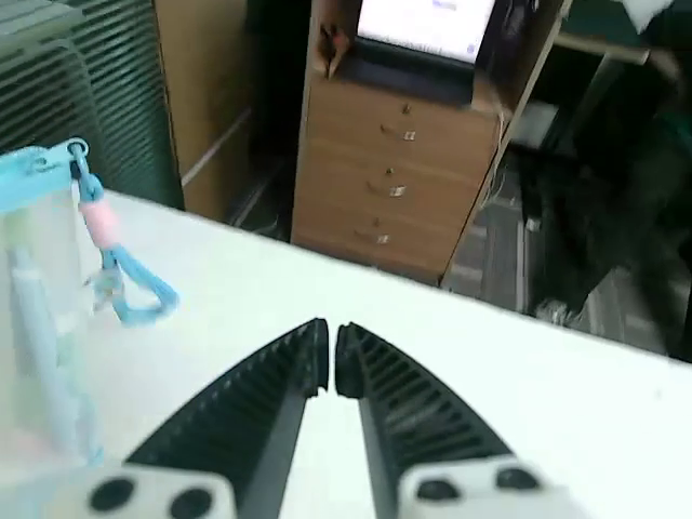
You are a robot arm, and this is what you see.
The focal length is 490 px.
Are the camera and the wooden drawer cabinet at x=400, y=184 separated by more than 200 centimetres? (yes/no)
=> no
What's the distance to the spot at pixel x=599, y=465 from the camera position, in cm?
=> The depth is 44.2 centimetres.
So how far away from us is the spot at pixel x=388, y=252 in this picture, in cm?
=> Around 154.4 centimetres.
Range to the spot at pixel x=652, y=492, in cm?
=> 42.8 centimetres from the camera.
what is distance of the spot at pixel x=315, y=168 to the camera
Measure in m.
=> I'd say 1.377 metres.
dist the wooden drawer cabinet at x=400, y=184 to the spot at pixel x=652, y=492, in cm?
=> It's about 101.1 centimetres.
